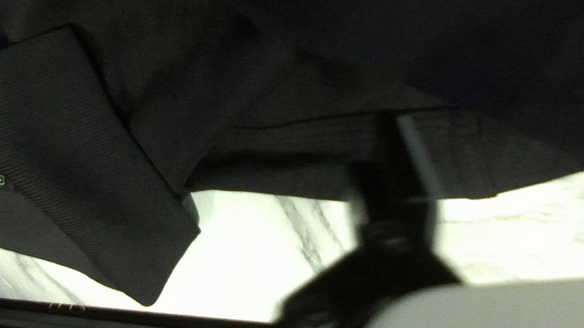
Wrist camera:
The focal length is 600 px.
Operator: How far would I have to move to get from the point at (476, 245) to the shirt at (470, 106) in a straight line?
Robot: around 2.6 inches
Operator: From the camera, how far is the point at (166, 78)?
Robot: around 8.0 inches
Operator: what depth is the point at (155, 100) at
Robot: around 8.2 inches
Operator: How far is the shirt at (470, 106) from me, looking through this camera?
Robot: around 6.2 inches
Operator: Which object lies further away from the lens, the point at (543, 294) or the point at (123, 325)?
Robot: the point at (123, 325)
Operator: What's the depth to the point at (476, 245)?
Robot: around 8.1 inches
